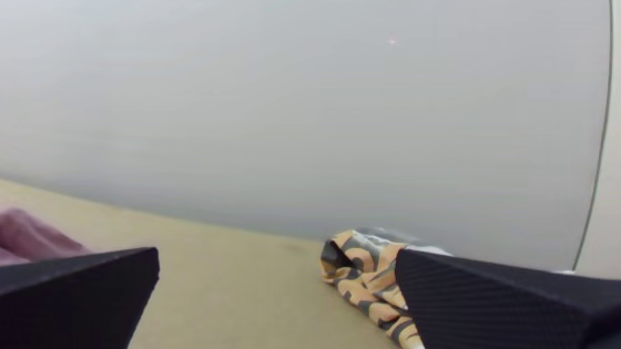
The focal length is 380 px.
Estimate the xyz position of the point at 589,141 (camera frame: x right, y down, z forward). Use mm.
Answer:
(558, -60, 608)

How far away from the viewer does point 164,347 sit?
0.906 ft

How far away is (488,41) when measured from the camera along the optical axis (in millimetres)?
572

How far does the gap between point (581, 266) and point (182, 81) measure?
87.9 cm

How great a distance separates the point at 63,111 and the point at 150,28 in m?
0.228

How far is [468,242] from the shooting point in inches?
25.06

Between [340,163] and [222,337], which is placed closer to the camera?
[222,337]

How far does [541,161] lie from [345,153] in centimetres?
37.4

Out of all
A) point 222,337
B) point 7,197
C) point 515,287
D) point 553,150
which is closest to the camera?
point 515,287

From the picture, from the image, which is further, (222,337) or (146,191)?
(146,191)

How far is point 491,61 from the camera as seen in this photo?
0.579 meters

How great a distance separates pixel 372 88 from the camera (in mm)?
587

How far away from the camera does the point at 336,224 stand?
2.040 ft

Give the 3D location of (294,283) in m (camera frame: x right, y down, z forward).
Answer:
(-0.017, 0.126, 0.430)

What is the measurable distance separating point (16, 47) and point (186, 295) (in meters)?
0.631

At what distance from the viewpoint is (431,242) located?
24.94 inches

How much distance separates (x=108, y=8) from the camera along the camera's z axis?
560 mm

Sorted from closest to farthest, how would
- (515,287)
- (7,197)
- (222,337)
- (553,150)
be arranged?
(515,287) < (222,337) < (7,197) < (553,150)

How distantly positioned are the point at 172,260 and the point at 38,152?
0.419m

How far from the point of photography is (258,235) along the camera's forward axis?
563mm

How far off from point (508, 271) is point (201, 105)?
58.0 centimetres

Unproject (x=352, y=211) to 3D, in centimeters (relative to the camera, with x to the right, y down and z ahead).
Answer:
(6.8, 6.0, 62.0)
